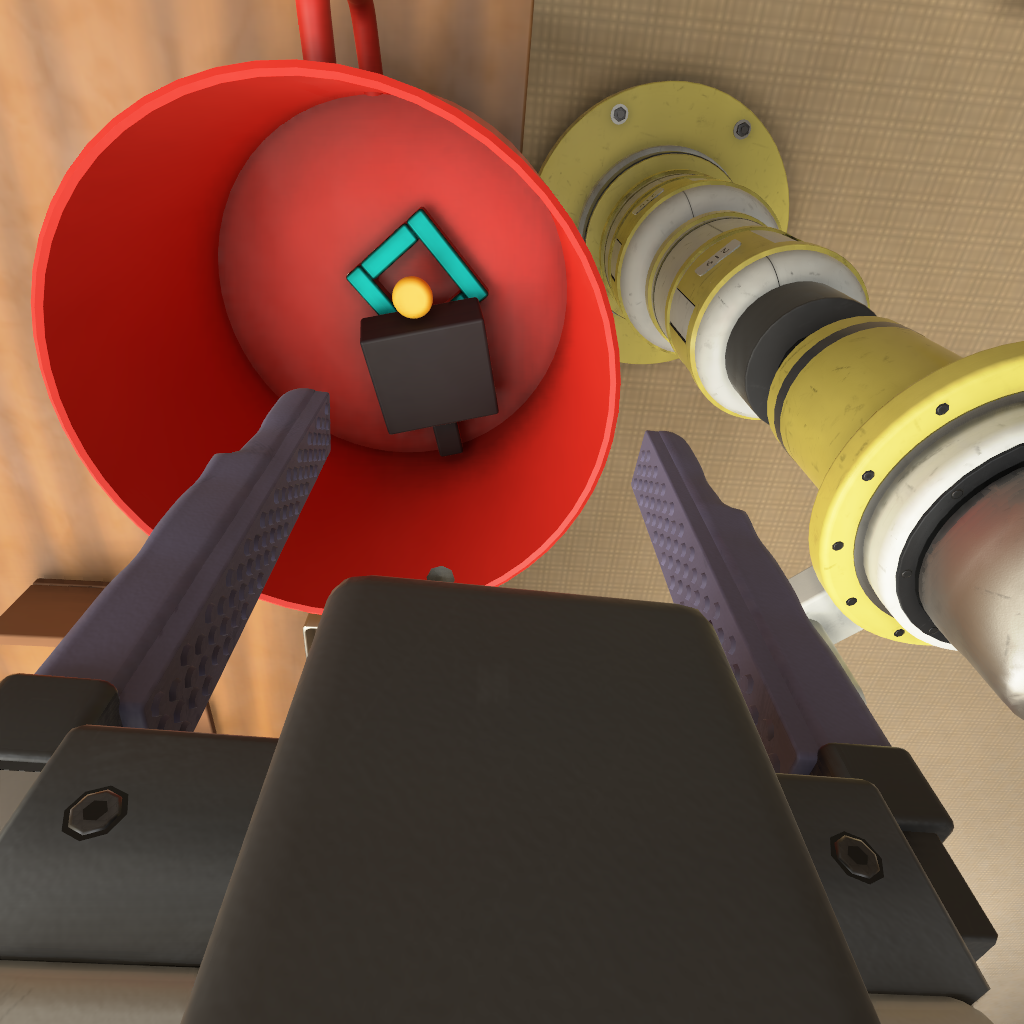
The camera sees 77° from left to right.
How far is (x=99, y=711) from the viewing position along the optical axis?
0.071m

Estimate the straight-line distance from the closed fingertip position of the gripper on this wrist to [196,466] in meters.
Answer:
0.216

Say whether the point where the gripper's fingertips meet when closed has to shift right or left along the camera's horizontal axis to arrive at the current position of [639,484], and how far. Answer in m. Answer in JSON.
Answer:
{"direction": "right", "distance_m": 0.039}

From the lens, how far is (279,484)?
4.83 inches

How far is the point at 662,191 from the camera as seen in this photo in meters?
0.780

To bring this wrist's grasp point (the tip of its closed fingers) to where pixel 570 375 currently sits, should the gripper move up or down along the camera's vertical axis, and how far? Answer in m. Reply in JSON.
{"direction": "up", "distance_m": 0.056}

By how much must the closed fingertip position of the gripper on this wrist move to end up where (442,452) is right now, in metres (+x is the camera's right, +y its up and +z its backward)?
(-0.039, 0.020, -0.251)

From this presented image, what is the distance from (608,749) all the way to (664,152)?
3.426ft

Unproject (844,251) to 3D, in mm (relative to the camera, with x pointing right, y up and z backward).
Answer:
(565, 443, -1085)

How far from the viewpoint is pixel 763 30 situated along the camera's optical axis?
3.023 ft

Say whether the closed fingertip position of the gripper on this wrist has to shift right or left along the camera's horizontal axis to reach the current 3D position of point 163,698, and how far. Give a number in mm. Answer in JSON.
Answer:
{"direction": "left", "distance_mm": 37}

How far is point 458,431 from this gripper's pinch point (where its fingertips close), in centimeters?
24.7

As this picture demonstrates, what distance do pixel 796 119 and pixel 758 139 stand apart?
0.087m

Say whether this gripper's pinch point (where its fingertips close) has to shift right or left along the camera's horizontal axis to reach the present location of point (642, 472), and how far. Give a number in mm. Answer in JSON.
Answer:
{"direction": "right", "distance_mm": 40}

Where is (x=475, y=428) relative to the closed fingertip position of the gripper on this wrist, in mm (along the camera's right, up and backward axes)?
(-18, 38, -267)

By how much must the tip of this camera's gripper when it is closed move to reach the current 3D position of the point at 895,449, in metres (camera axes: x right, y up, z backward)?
(0.186, 0.010, -0.132)

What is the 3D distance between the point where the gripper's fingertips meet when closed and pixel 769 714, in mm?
100

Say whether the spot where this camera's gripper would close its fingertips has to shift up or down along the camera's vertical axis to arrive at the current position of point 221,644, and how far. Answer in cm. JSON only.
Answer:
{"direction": "down", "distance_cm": 4.0}

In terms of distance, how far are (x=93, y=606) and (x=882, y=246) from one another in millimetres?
1293

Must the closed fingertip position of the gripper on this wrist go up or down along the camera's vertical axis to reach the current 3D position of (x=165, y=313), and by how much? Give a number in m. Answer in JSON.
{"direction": "up", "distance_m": 0.081}
